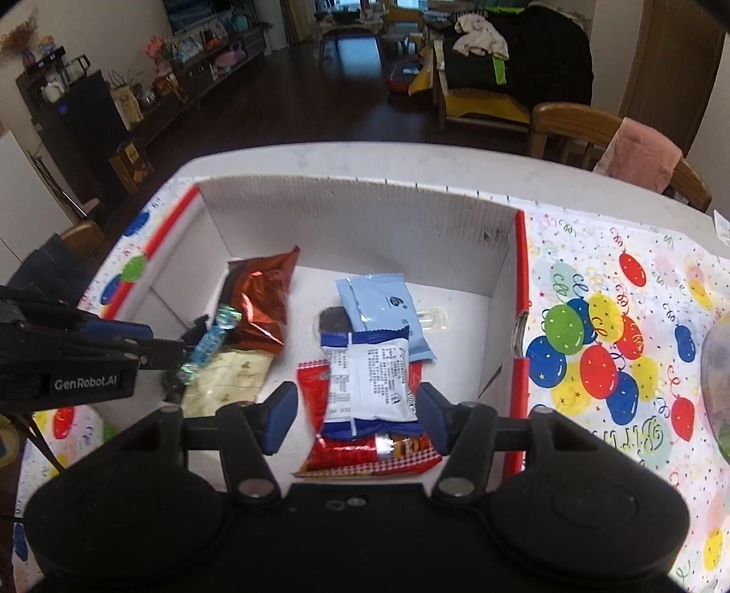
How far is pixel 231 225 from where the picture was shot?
315 mm

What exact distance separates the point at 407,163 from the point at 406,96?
6.981ft

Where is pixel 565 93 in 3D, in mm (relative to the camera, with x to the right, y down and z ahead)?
(1058, -1109, 1227)

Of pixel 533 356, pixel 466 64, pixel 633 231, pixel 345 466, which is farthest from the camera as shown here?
pixel 466 64

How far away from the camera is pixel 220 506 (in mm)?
48

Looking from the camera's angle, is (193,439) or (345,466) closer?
(193,439)

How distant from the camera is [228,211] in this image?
0.300 m

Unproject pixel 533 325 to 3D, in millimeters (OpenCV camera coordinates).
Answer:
(160, 13, 282)

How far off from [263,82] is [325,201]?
327.2 centimetres

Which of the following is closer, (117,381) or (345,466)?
(117,381)

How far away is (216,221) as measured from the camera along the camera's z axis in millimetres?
312

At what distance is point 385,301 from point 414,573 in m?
0.242

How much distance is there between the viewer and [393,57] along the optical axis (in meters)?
2.685

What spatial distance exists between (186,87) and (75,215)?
1.485 m

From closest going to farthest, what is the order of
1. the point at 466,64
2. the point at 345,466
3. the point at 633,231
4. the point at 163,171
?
the point at 345,466 → the point at 633,231 → the point at 466,64 → the point at 163,171

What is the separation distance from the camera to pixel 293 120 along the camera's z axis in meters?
2.028

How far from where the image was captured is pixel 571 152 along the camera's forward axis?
588 millimetres

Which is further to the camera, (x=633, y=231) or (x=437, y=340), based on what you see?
(x=633, y=231)

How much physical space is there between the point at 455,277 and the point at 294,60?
3.847 meters

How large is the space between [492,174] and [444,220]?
22.3 cm

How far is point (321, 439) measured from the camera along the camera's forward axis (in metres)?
0.213

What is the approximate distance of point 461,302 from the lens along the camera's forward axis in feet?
0.984

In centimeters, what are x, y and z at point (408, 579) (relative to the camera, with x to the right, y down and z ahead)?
(0.7, 3.8, 3.6)
